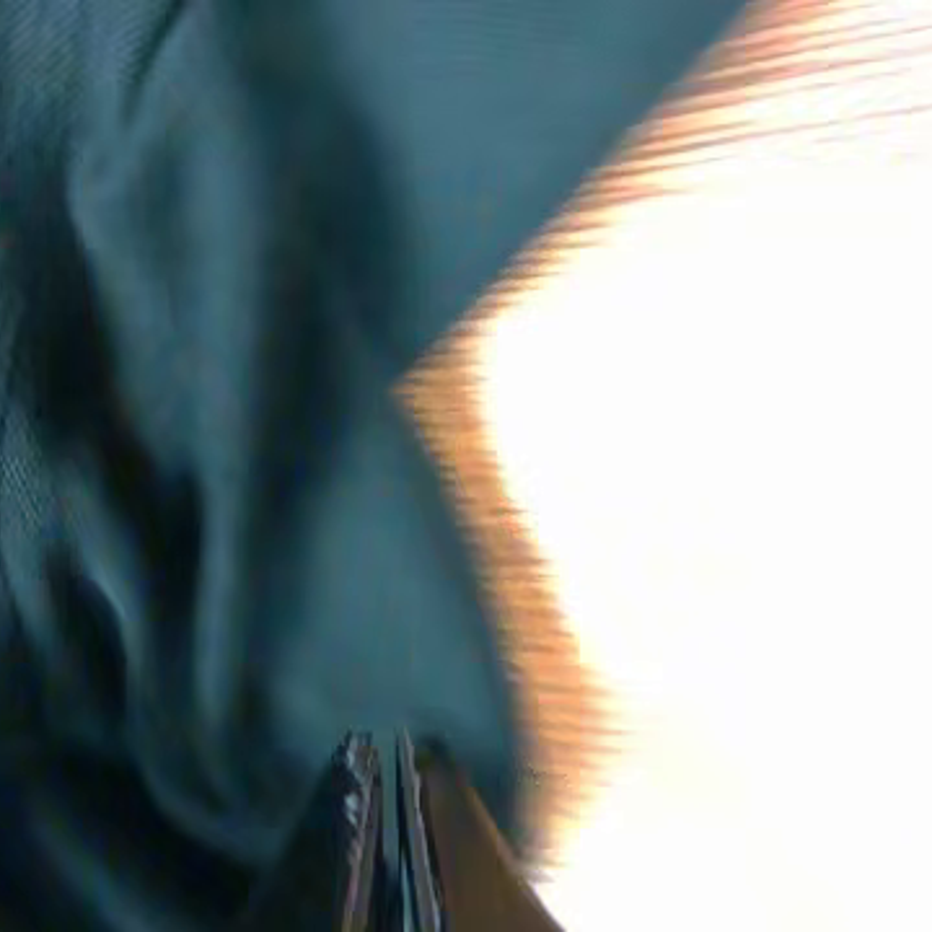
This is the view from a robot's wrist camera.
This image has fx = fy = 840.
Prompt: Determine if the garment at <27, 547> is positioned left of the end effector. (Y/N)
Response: Y

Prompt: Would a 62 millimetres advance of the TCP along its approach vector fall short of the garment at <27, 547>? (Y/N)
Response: N

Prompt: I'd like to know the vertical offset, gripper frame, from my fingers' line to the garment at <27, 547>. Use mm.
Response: 5 up

